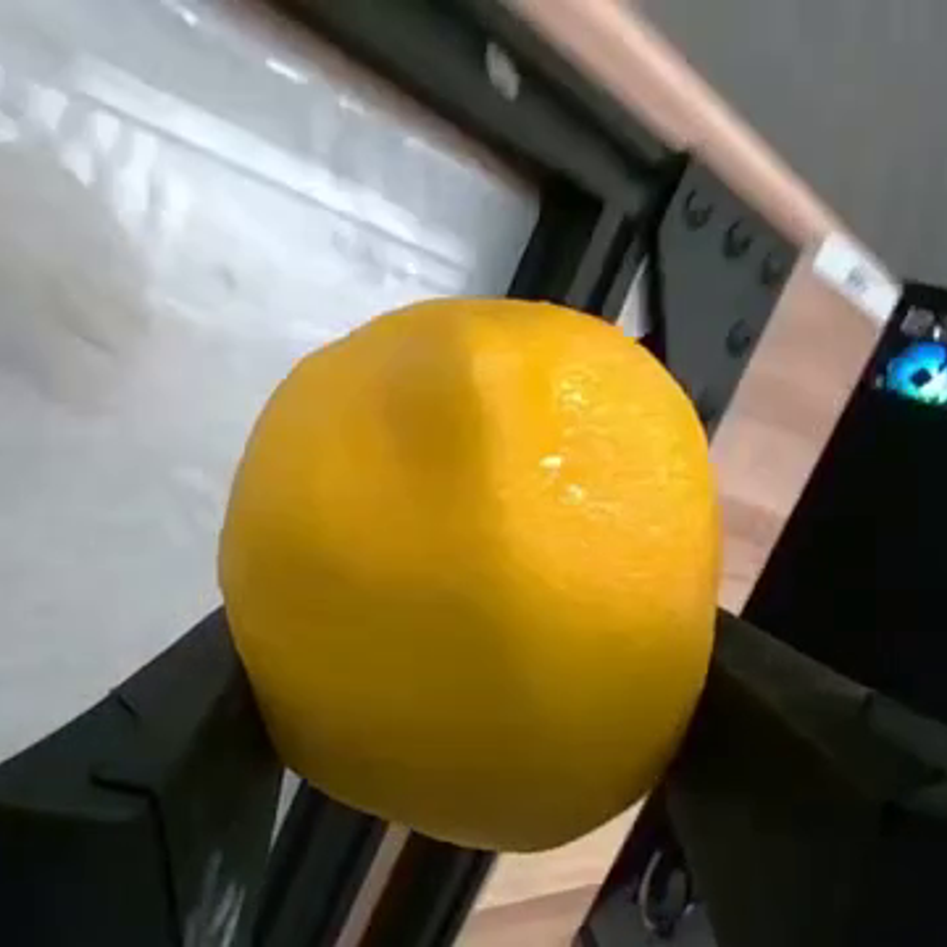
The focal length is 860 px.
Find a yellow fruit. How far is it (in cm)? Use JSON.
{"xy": [472, 543], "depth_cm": 6.9}
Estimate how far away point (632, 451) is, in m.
0.07
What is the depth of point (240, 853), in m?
0.08
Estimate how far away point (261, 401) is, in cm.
17.5
